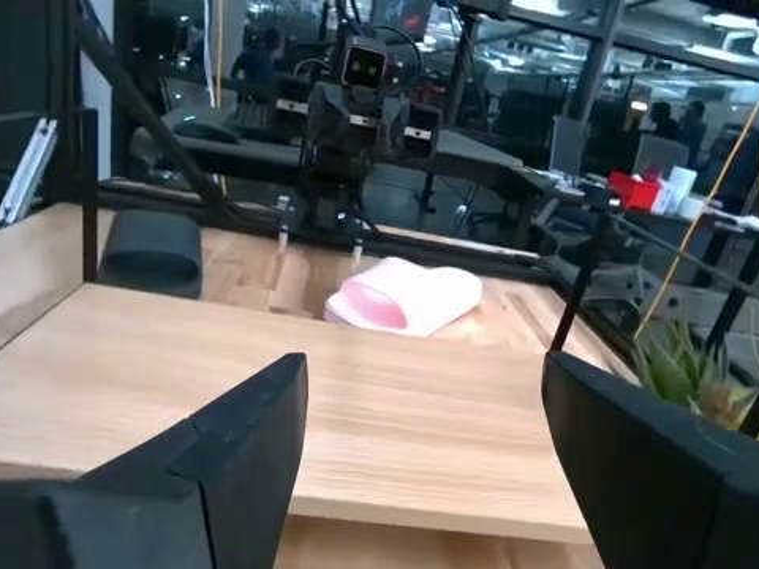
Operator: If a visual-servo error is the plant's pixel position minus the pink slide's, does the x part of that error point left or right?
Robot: right
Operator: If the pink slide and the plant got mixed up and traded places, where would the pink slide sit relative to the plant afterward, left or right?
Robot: right
